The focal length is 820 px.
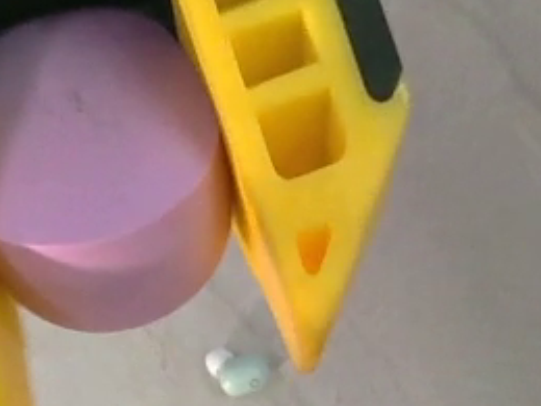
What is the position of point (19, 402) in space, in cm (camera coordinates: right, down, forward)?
(-3.3, 2.7, 10.6)

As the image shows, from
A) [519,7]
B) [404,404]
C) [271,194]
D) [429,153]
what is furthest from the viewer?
[519,7]

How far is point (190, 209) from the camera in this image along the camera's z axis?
108mm

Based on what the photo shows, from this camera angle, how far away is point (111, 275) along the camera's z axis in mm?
107

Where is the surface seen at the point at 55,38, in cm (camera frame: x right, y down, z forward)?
(-3.3, -2.5, 12.4)

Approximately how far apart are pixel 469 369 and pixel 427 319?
0.027 metres

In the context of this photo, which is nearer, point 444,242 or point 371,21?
point 371,21

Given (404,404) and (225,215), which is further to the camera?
(404,404)

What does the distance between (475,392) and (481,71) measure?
166 millimetres

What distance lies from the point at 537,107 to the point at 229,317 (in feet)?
0.600

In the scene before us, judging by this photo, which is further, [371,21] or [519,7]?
[519,7]

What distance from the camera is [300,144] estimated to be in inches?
4.44

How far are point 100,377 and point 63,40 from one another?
256 mm

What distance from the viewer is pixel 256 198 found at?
0.348ft

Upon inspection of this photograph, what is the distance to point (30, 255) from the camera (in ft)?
0.339

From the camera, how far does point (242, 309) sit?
0.366m

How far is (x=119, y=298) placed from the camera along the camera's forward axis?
111 mm

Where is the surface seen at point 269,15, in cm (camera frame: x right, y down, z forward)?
(0.0, -2.5, 10.8)

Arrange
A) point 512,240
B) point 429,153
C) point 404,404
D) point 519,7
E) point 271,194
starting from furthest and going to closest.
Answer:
point 519,7 > point 429,153 > point 512,240 > point 404,404 > point 271,194

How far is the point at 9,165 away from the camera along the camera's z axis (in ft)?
0.356

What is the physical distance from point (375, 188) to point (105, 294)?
39 millimetres

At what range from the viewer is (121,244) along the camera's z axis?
0.341ft

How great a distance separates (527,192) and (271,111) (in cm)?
30.5
